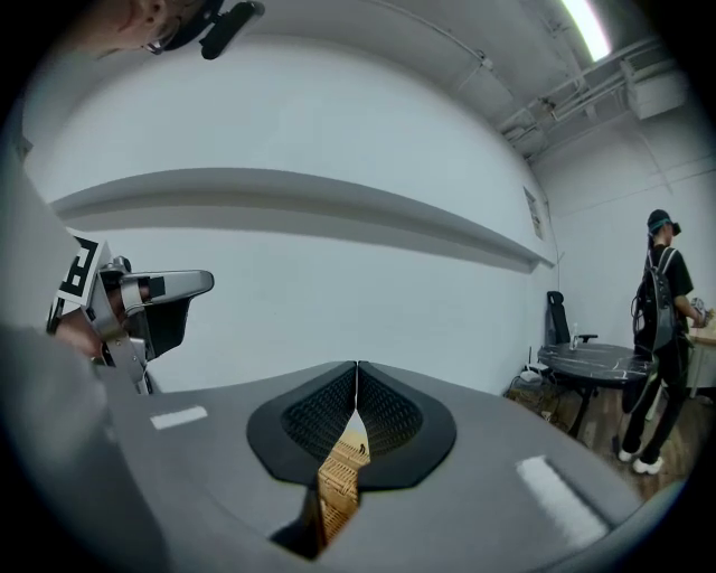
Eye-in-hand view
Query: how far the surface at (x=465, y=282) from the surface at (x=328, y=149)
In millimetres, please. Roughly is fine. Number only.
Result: 978
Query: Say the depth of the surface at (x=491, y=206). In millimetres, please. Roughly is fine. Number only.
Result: 849
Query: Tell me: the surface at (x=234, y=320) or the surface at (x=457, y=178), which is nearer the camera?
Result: surface at (x=234, y=320)
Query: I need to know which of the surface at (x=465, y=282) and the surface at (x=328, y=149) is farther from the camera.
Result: surface at (x=465, y=282)
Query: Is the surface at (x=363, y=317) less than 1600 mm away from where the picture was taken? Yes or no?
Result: Yes
